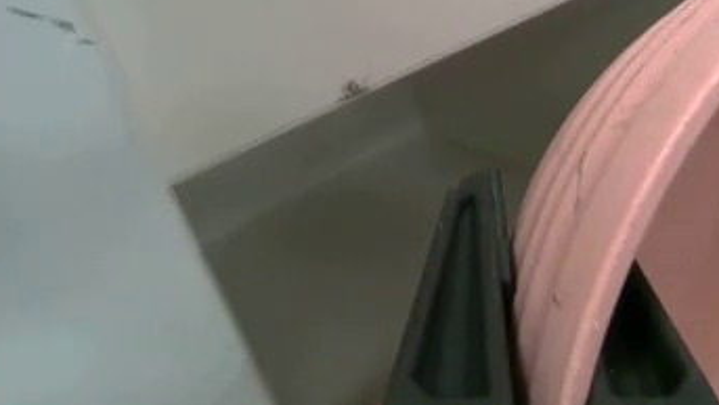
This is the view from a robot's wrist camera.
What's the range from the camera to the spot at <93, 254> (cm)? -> 11.0
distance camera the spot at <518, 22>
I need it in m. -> 0.151
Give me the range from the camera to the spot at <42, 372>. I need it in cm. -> 11.0
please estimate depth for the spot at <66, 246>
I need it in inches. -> 4.2
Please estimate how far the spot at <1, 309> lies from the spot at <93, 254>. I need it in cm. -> 1.4
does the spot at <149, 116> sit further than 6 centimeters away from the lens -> Yes
